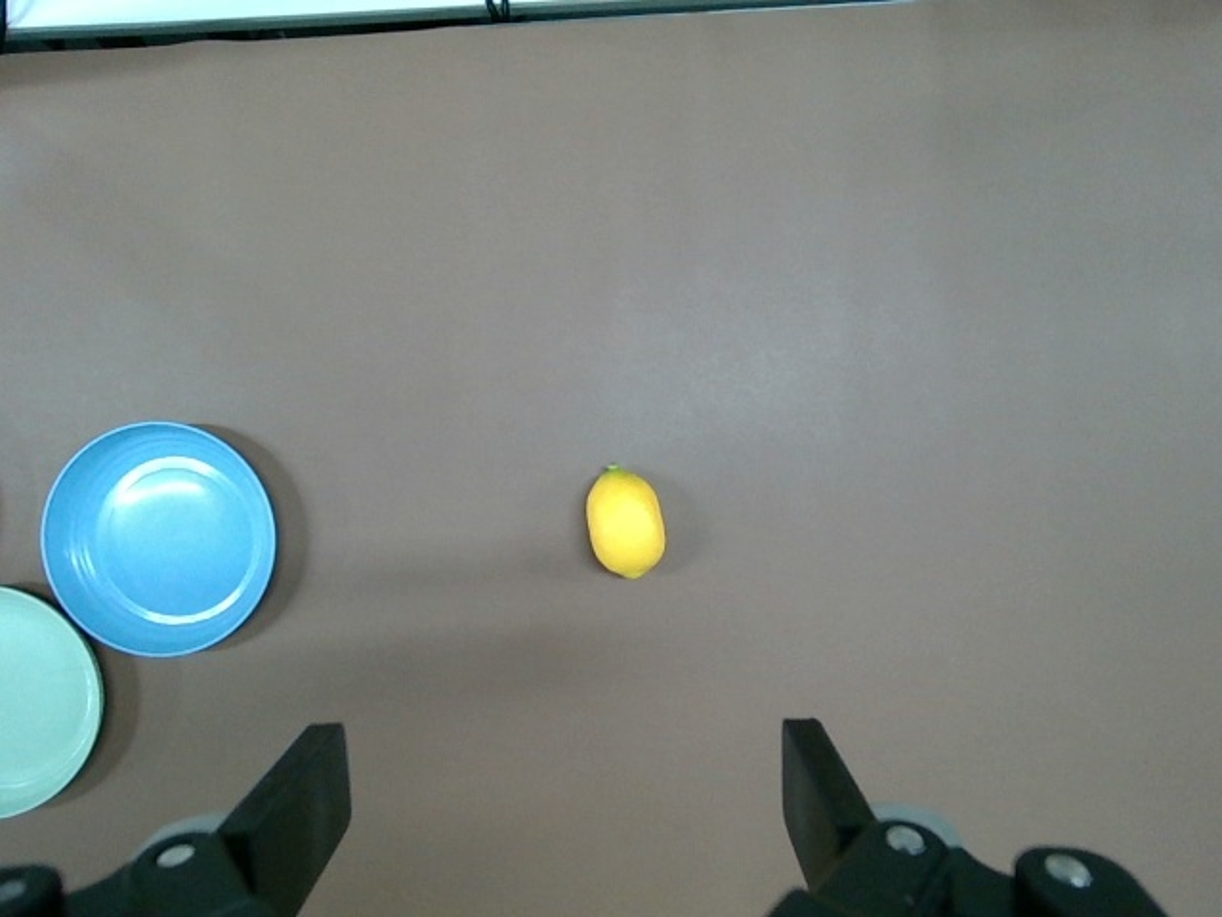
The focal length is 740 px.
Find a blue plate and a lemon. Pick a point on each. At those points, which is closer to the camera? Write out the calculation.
Blue plate: at (159, 526), depth ≈ 62.9 cm
Lemon: at (621, 505), depth ≈ 56.2 cm
Comparison: 56.2 < 62.9
Closer to the camera: lemon
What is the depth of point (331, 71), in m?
0.631
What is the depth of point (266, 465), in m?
0.635
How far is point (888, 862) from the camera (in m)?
0.100
